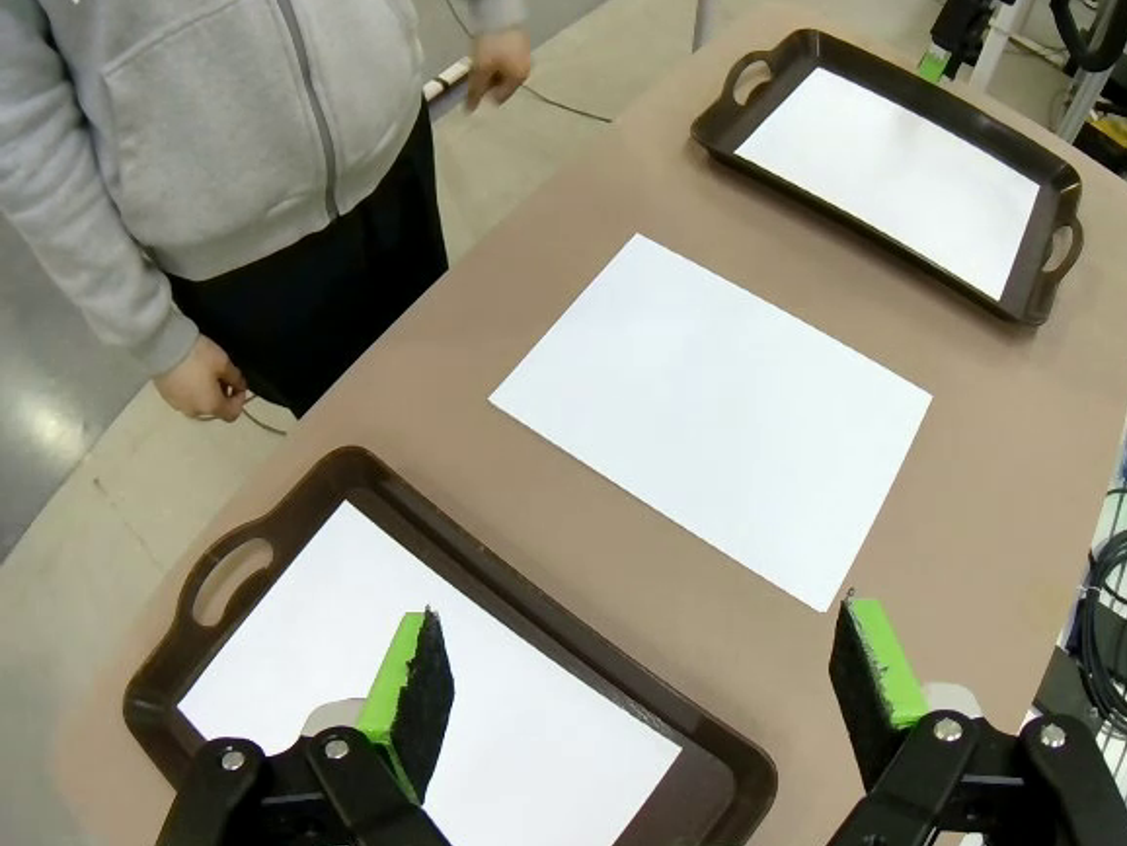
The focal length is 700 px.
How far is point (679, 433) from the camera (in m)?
0.539
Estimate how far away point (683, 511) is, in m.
0.511
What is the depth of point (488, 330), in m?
0.573
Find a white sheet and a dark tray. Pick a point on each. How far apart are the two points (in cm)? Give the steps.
White sheet: at (747, 425), depth ~ 54.4 cm
Dark tray: at (722, 129), depth ~ 68.2 cm
Offset across the image ~ 31.0 cm
Depth offset = 68.2 - 54.4 = 13.8 cm
Distance = sqrt(offset across the image**2 + depth offset**2) = sqrt(31.0**2 + 13.8**2) = 33.9 cm
